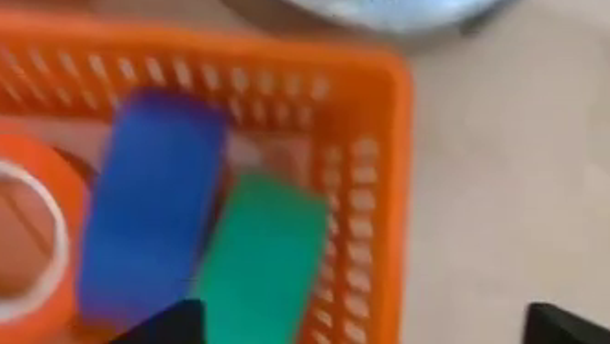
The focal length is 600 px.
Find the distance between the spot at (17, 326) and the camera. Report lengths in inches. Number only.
6.2
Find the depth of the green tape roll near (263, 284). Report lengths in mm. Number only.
131
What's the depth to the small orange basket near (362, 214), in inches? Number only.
6.3
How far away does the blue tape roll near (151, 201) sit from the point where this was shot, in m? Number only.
0.130
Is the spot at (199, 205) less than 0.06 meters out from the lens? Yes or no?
no
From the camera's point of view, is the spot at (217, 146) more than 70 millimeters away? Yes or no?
yes
